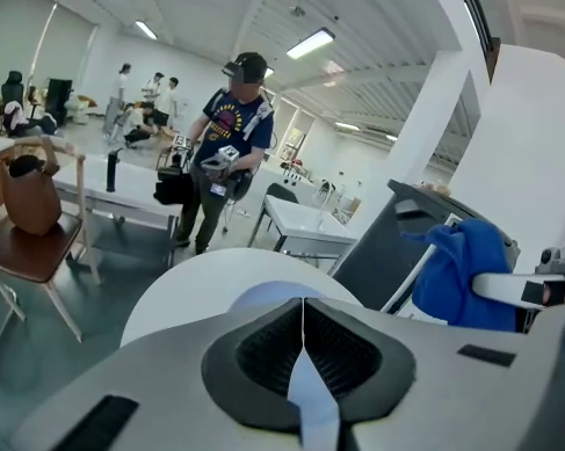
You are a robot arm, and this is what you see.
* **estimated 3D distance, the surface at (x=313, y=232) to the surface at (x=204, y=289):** 0.89 m
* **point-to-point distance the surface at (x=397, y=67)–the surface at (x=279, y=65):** 2.98 m
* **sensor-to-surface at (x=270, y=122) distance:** 0.98 m
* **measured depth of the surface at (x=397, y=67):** 1.51 m
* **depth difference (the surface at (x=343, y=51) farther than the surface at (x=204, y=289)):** 1.48 m
